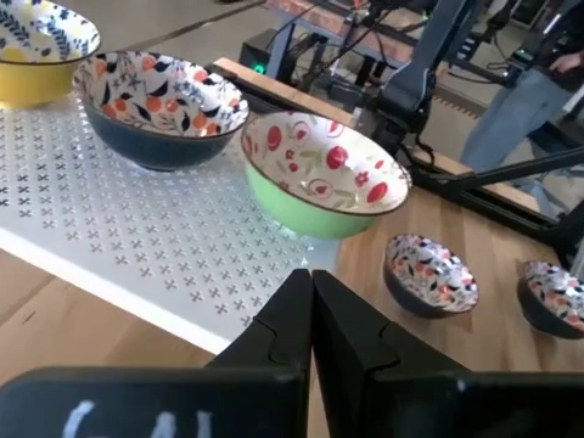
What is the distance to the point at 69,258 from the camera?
0.22 m

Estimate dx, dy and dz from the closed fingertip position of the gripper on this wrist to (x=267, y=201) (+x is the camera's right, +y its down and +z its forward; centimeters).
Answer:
(-2.4, -3.2, 15.2)

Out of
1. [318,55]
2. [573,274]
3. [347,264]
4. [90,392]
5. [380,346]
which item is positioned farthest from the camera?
[318,55]

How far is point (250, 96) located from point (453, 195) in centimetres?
43.2

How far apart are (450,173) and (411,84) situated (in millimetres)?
241

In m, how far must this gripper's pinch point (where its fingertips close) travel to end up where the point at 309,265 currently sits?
0.17

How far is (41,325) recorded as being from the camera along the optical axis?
335mm

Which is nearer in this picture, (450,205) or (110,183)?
(110,183)

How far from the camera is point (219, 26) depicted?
3576 millimetres

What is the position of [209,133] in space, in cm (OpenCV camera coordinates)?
(-6.4, -6.6, 30.3)

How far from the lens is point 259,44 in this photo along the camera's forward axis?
221.3 cm

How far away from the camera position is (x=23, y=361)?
12.08 inches

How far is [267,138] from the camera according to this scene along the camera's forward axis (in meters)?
0.30

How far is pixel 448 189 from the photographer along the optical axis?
0.74m

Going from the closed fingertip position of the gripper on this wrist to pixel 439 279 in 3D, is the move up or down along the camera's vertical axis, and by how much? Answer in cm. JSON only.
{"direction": "down", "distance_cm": 6.4}

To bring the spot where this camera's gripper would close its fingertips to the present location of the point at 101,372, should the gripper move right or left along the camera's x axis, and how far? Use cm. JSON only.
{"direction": "left", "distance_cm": 2.3}

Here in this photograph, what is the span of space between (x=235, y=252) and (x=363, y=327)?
0.20 m

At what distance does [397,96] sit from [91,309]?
22.21 inches

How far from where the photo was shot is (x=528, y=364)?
1.584ft

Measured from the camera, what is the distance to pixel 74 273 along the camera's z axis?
218mm

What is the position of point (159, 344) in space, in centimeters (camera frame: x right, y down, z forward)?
(-12.1, 11.5, 35.5)

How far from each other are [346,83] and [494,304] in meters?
2.59

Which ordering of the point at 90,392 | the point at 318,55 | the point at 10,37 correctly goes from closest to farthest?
the point at 90,392 < the point at 10,37 < the point at 318,55

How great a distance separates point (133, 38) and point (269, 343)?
10.976 ft

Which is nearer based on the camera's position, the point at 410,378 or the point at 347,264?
the point at 410,378

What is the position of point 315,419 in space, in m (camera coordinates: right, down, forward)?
(0.021, 0.179, 0.350)
